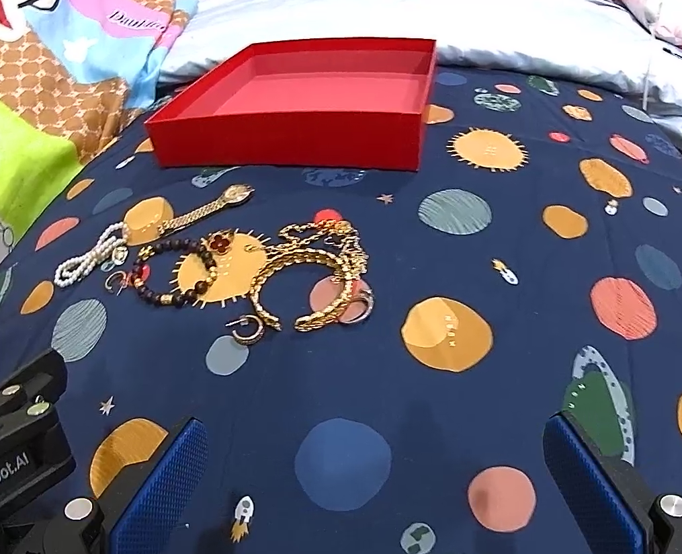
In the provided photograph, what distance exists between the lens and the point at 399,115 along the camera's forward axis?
0.277 metres

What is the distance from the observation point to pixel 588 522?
73 millimetres

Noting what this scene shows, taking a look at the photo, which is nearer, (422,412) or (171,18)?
(422,412)

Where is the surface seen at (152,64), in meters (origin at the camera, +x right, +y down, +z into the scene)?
(-0.277, -0.309, 0.505)

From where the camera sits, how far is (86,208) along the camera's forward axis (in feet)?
1.107

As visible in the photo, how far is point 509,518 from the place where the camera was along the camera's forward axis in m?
0.144

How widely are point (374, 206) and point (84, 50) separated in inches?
21.34

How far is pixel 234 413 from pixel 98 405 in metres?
0.086

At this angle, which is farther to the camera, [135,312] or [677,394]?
[135,312]

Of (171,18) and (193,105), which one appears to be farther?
(171,18)

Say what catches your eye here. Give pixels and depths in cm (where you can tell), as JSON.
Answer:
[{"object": "white pearl bracelet", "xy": [88, 259]}, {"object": "pale blue pillow", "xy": [476, 20], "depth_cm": 57.1}, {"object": "navy planet-print bedspread", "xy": [508, 337], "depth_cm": 20.6}, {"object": "dark bead bracelet", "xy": [175, 282]}, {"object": "shallow red box", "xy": [301, 104]}, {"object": "gold watch", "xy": [203, 211], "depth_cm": 30.3}]

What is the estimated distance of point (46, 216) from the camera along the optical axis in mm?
343

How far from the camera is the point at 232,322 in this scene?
0.748 ft

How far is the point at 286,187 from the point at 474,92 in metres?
0.265

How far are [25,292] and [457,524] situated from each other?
1.116ft

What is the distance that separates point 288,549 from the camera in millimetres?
145

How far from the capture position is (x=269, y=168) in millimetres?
332

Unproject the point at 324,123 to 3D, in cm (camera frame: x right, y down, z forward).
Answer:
(-1.4, -11.4, 29.4)
